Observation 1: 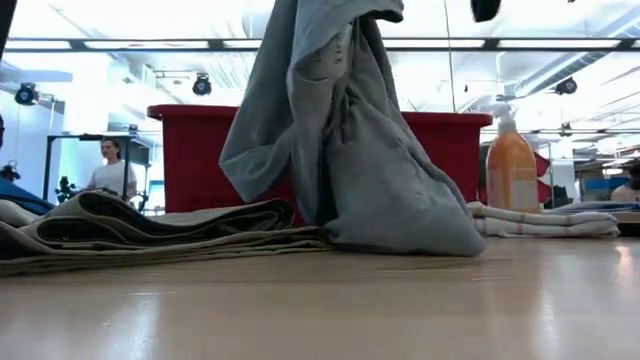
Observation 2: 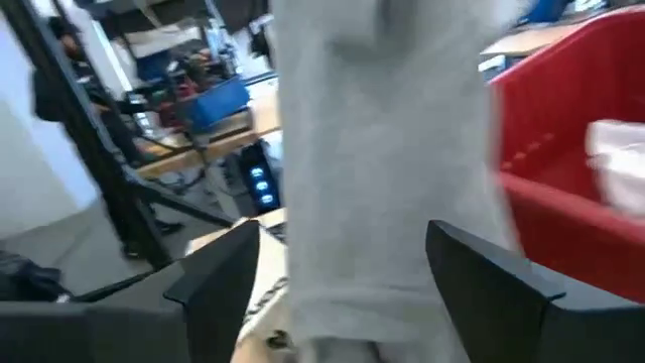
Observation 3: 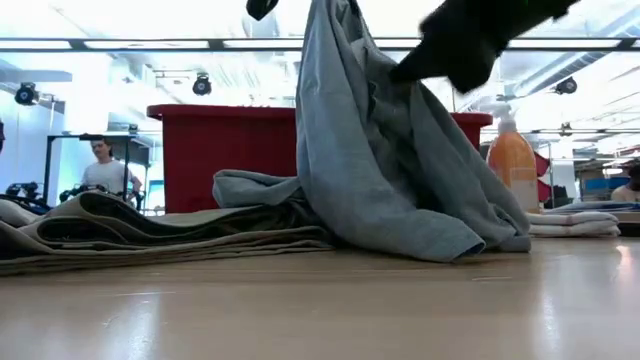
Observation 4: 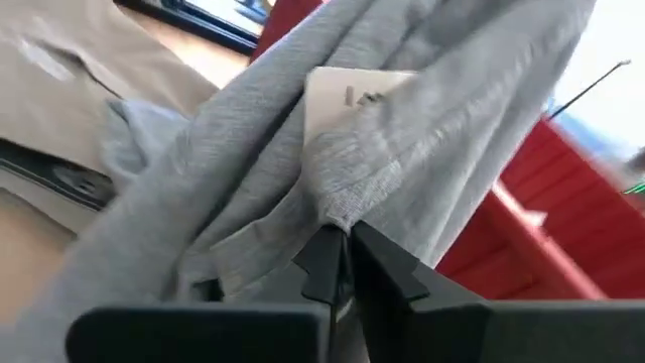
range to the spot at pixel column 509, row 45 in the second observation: 8.8 feet
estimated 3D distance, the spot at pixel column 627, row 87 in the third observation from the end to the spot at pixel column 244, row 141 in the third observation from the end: 6.5 feet
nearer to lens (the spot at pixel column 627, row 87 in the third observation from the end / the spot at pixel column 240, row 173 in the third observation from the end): The spot at pixel column 627, row 87 in the third observation from the end
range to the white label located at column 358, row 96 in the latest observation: 0.4 feet
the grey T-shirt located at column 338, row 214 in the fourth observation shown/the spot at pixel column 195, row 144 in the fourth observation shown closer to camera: The grey T-shirt located at column 338, row 214 in the fourth observation shown
